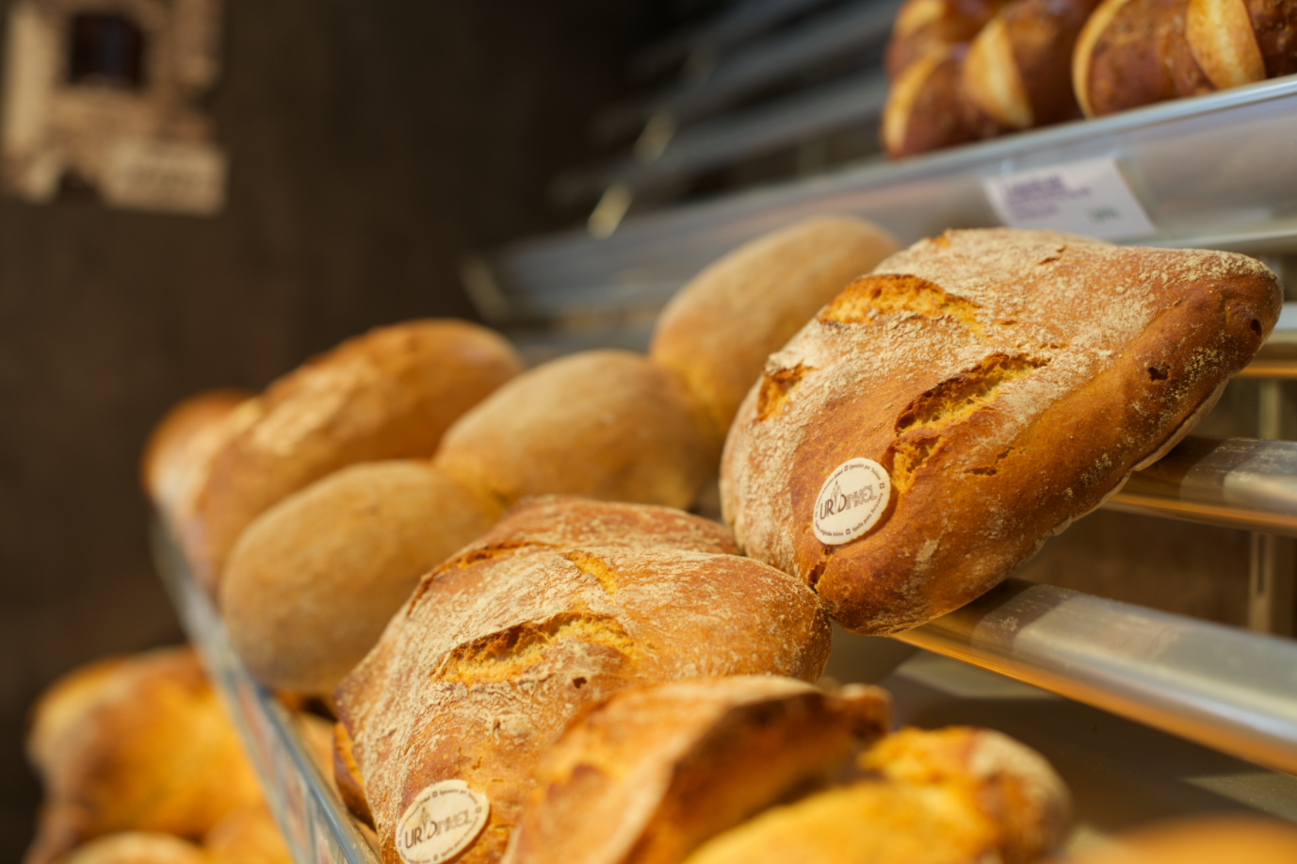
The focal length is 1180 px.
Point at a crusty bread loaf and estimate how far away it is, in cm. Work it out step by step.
Location: (978, 408)
Edge pixels: (737, 536), (1258, 264)
Size in the image = sqrt((1258 - 737)**2 + (536 - 264)**2) = 588 px
Actual size ~ 21.2 cm
Distance = focal length * actual size / size in the image = 1180 * 21.2 / 588 = 42.5 cm
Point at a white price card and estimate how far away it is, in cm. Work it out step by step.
Location: (1070, 200)
Edge pixels: (986, 191), (1142, 209)
Size in the image = sqrt((1142 - 986)**2 + (209 - 191)**2) = 157 px
Actual size ~ 8.1 cm
Distance = focal length * actual size / size in the image = 1180 * 8.1 / 157 = 60.9 cm
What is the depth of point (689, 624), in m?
0.403
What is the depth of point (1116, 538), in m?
0.706
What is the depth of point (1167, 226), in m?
0.581
